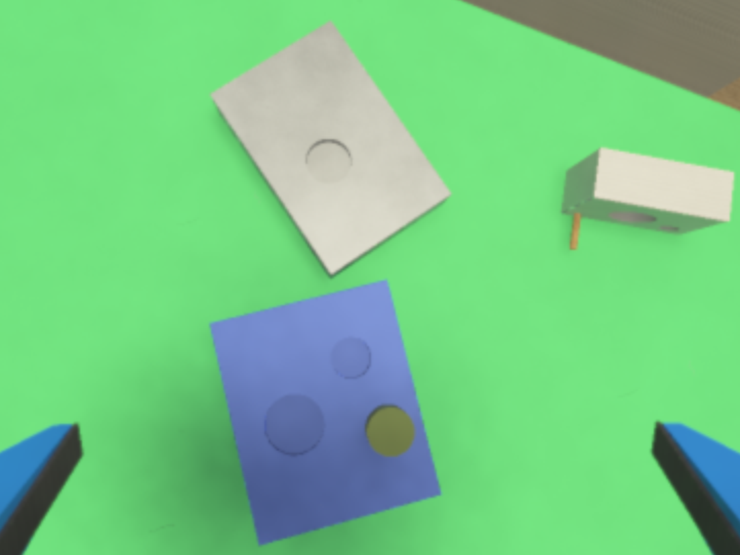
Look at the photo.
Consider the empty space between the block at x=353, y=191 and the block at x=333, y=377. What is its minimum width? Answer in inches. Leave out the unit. 0.4
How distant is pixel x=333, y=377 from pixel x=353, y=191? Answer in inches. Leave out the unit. 4.2
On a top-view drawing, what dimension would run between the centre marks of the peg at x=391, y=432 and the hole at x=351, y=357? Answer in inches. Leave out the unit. 1.5
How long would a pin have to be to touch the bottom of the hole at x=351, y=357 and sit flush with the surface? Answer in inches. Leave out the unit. 0.3
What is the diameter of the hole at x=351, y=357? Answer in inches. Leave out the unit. 0.8
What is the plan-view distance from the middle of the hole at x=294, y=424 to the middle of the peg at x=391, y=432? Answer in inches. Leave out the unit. 1.8
